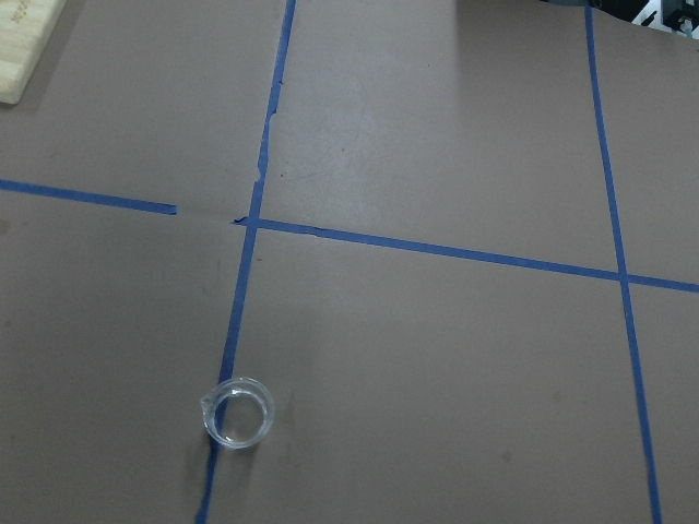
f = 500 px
[request] In this picture, how far from the camera is the surface at column 22, row 28? Round it.
[reply] 0.50 metres
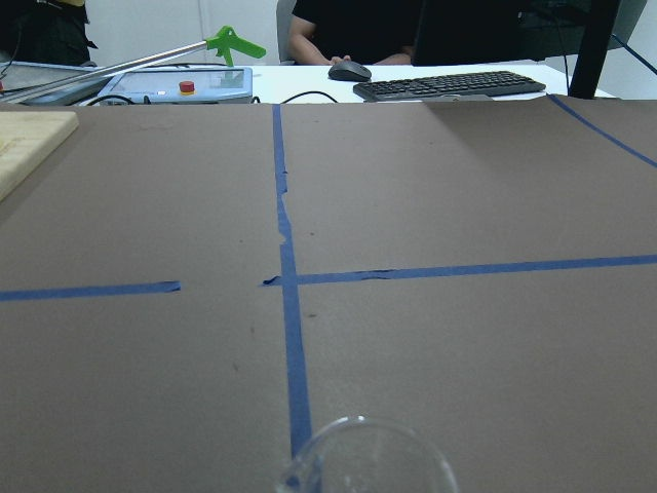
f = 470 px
[request] In this picture, how far from the camera is the surface at column 79, row 119? Round it.
[reply] 0.58 metres
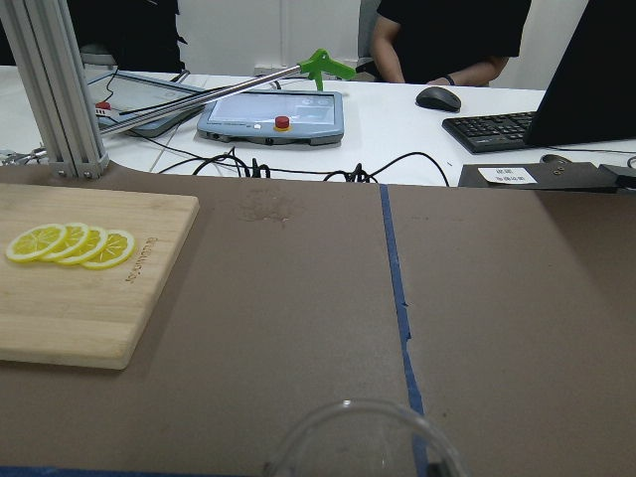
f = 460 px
[request] In this picture, how far from the camera is the surface at column 64, row 61? Round it.
[reply] 0.51 metres
